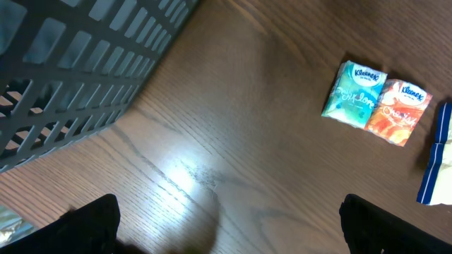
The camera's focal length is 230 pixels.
Prompt: Tell me the sideways offset of the teal tissue pack relative to the end effector. No need to be exact.
Response: right: 16 centimeters

Prompt: Tell me whether the jaws would still fall short of the grey basket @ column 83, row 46 once pushed 20 centimeters along their axis. Answer yes or no.
Response: no

Prompt: How much more forward travel do the fingers need to be level with the teal tissue pack? No need to be exact.
Response: 21 centimeters

Prompt: Which direction and how far sideways to align the fingertips with the grey basket? No need to be exact.
Response: left: 10 centimeters

Prompt: vertical gripper-frame offset to the grey basket? No need to be exact.
Response: up: 5 centimeters

